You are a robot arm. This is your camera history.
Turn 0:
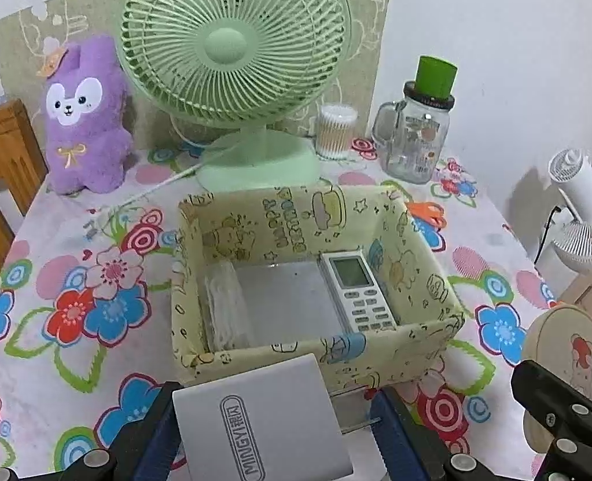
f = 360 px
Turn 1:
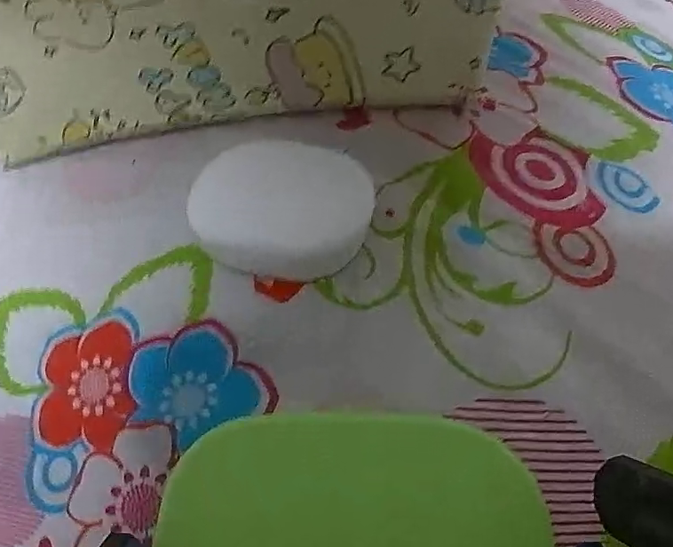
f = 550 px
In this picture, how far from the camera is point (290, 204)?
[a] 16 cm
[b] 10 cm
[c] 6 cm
a
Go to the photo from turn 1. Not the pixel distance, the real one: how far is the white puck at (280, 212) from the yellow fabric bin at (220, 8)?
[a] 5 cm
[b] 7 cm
b
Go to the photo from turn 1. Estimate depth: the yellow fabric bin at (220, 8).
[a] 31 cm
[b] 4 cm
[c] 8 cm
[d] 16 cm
d
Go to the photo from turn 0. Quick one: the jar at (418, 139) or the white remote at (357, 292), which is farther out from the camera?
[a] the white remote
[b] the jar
b
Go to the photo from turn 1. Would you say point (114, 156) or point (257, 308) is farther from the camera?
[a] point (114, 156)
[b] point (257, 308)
a
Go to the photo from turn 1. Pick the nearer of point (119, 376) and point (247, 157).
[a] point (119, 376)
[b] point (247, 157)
a
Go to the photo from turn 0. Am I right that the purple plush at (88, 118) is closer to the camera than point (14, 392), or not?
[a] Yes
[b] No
b
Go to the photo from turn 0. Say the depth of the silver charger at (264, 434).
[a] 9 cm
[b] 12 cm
a
